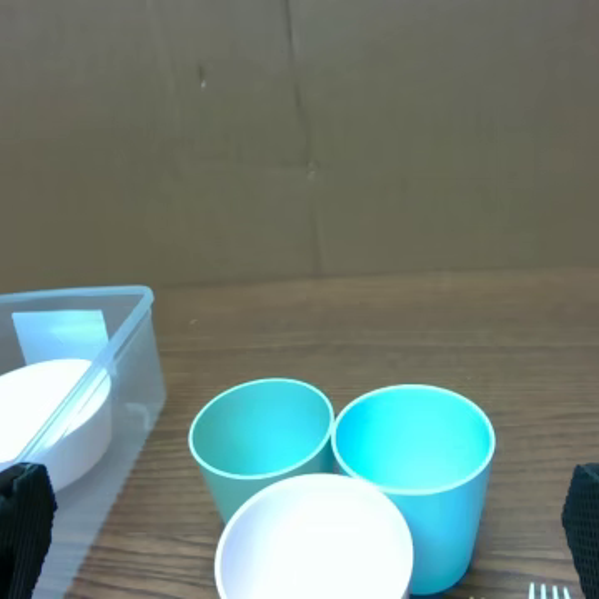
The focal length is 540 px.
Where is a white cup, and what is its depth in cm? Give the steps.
Position in the image: (315, 541)
Edges: (222, 536), (410, 536)
Size in the image = 410 - 222 = 188 px
Real size ~ 7.4 cm
Distance from the camera = focal length * real size / size in the image = 540 * 7.4 / 188 = 21.3 cm
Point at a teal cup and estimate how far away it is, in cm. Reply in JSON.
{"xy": [415, 433], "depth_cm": 29.5}
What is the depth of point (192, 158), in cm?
59.7
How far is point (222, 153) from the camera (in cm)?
58.9
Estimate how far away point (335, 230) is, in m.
0.609
